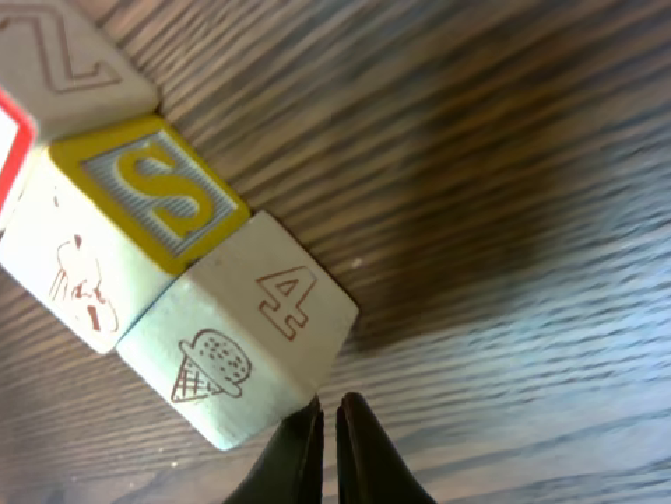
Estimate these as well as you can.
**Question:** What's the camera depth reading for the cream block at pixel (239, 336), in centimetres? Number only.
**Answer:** 7.8

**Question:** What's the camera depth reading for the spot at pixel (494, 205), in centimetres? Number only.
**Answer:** 8.3

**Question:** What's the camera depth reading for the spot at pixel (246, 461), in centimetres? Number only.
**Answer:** 14.2

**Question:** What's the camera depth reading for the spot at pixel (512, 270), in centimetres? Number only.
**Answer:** 8.7

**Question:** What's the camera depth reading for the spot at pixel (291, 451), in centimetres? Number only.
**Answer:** 6.7

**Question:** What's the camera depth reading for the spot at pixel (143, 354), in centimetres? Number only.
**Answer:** 8.4

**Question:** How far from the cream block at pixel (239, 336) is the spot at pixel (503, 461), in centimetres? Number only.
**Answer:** 7.4

